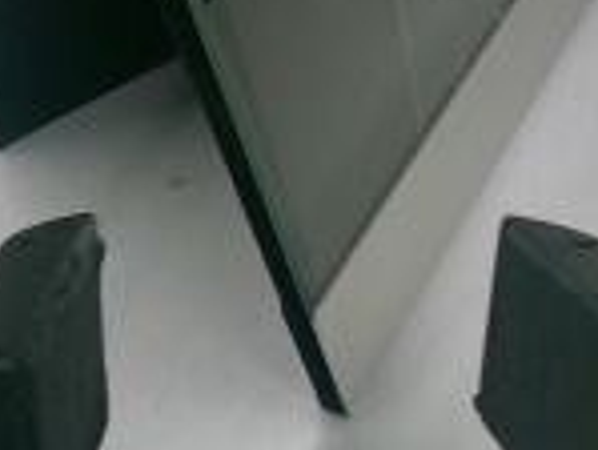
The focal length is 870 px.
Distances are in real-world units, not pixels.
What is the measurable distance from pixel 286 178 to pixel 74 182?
83 millimetres

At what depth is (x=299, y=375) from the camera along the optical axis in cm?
15.2

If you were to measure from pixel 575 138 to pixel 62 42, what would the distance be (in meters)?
0.107

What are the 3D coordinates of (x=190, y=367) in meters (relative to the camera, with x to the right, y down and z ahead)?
(-0.020, 0.026, 0.153)

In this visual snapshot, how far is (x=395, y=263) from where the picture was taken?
0.148 meters

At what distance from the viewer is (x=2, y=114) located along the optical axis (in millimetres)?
182

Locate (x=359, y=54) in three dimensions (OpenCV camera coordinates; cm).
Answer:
(0.8, -2.2, 12.0)

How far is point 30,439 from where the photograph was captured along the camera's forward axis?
0.075m

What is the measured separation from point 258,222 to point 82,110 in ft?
0.312

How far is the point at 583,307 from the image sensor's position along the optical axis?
0.088 m

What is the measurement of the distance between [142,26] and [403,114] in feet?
0.258

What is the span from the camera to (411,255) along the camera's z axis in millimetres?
153

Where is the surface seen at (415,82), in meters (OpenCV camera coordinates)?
(0.017, -0.021, 0.138)

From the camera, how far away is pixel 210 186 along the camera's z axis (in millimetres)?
178

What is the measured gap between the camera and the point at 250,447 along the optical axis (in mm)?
144

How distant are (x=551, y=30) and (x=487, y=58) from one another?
3.3cm

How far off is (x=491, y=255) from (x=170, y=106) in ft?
0.248

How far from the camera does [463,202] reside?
0.554 ft
